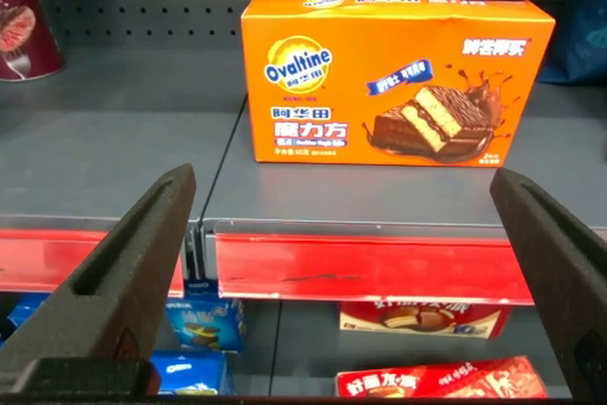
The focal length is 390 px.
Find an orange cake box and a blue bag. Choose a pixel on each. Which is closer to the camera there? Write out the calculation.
Orange cake box: pixel (389, 81), depth ≈ 23.9 cm
Blue bag: pixel (590, 51), depth ≈ 34.9 cm
Compare the depths: 23.9 < 34.9
Answer: orange cake box
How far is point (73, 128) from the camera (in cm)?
32.3
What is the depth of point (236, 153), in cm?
29.3
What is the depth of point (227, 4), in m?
0.446
